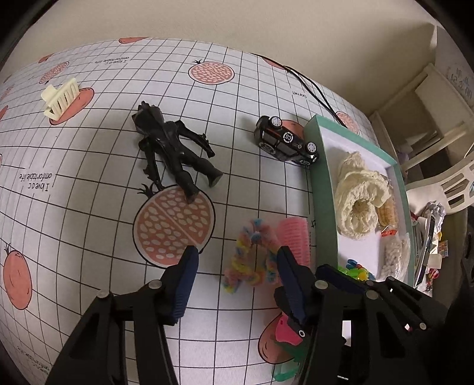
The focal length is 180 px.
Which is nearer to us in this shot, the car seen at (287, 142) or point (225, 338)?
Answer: Point (225, 338).
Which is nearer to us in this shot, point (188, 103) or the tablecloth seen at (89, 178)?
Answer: The tablecloth seen at (89, 178).
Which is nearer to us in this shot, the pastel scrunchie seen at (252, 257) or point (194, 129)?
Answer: The pastel scrunchie seen at (252, 257).
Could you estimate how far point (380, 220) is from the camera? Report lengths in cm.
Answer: 20.7 cm.
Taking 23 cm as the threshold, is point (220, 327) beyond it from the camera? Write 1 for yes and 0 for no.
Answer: 0
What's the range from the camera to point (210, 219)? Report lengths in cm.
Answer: 14.8 cm.
